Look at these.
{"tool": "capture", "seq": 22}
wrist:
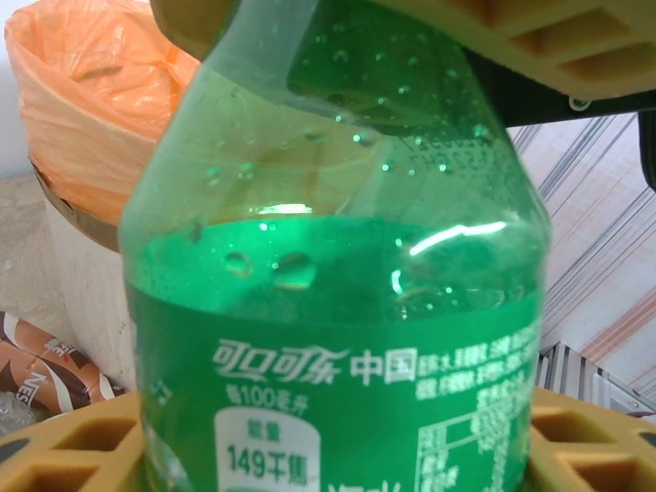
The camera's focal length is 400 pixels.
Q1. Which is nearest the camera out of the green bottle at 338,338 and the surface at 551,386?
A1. From the camera's viewpoint, the closer of the green bottle at 338,338 and the surface at 551,386 is the green bottle at 338,338.

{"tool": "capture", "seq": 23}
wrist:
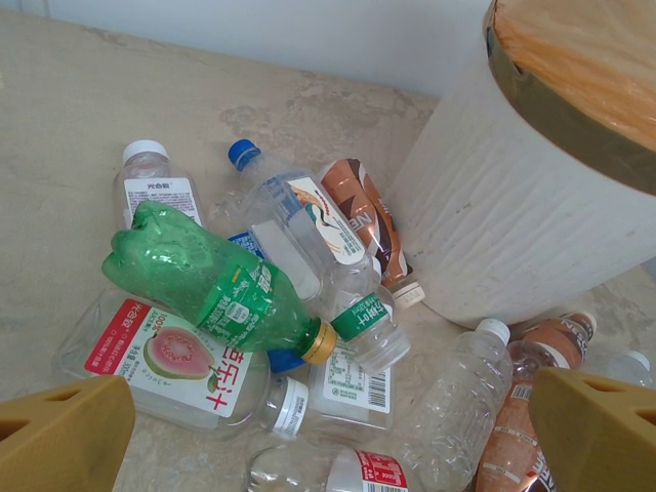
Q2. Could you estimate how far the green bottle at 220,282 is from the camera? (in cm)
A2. The camera is separated from the green bottle at 220,282 by 24.4 cm.

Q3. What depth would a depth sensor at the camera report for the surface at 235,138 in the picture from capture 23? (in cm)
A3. Seen from the camera, the surface at 235,138 in the picture from capture 23 lies at a depth of 46.9 cm.

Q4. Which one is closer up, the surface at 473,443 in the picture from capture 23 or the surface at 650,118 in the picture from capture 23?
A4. Looking at the surface at 473,443 in the picture from capture 23 and the surface at 650,118 in the picture from capture 23, what sits nearer the lens is the surface at 650,118 in the picture from capture 23.

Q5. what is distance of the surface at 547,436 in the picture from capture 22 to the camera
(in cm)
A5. The estimated depth of the surface at 547,436 in the picture from capture 22 from the camera is 6.8 cm.

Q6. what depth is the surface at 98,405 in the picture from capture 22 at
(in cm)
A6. From where the picture was taken, the surface at 98,405 in the picture from capture 22 is about 7.6 cm away.

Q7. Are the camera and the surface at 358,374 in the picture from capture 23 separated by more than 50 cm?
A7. no

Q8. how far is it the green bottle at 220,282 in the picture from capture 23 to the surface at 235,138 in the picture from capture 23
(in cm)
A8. The actual distance between the green bottle at 220,282 in the picture from capture 23 and the surface at 235,138 in the picture from capture 23 is close to 27.2 cm.

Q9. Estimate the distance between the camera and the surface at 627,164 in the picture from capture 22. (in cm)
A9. Relative to the camera, the surface at 627,164 in the picture from capture 22 sits at a depth of 56.6 cm.

